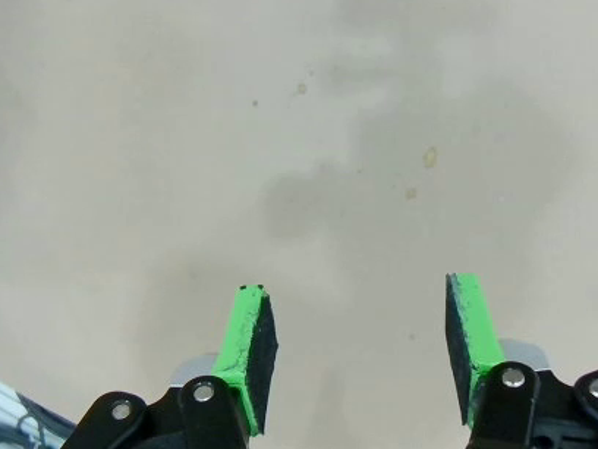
Relative to the spot at pixel 459,25, the spot at pixel 400,330 is further back by 2.4 inches.
Seen from the camera, the spot at pixel 472,11 lies at a depth of 9.9 inches.
A straight line from the spot at pixel 472,11 to the spot at pixel 252,129 would be 5.3 inches long.
Measured from the camera, the spot at pixel 268,68 is 10.8 inches away.
As the crow flies, the spot at pixel 459,25 to the spot at pixel 34,81 is 9.8 inches.
